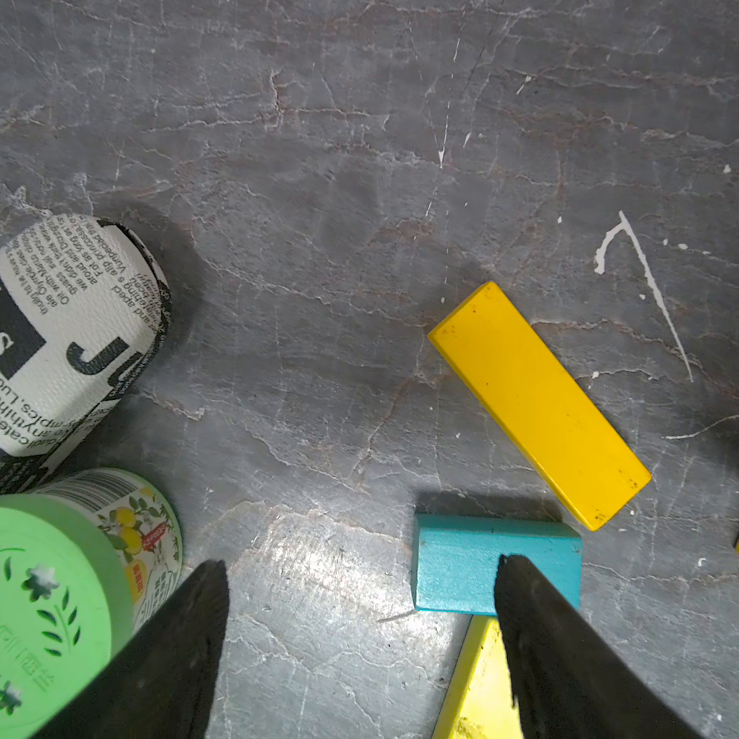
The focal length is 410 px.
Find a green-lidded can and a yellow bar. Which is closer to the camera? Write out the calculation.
Green-lidded can: at (16, 593), depth ≈ 11.6 cm
Yellow bar: at (489, 345), depth ≈ 15.5 cm
Compare the depths: 11.6 < 15.5
Closer to the camera: green-lidded can
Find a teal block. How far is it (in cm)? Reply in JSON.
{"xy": [460, 547], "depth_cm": 15.3}
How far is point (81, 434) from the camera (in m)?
0.153
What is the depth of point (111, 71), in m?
0.169
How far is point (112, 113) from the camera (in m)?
0.169
